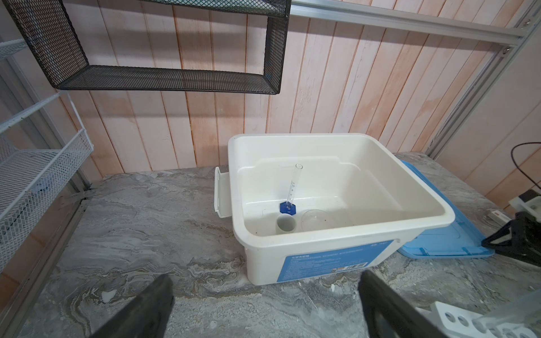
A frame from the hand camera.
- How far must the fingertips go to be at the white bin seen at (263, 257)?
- Roughly 6.6 in.
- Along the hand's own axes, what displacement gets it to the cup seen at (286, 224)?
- The hand-frame displacement from the fingertips to the cup seen at (286, 224) is 2.0 in to the right, 7.3 in down and 10.2 in forward.
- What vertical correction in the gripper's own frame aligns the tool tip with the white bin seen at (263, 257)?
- The up/down move of the end effector in its own frame that lines it up with the white bin seen at (263, 257) is 4.6 in down.
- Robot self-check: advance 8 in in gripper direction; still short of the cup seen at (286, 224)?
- Yes.
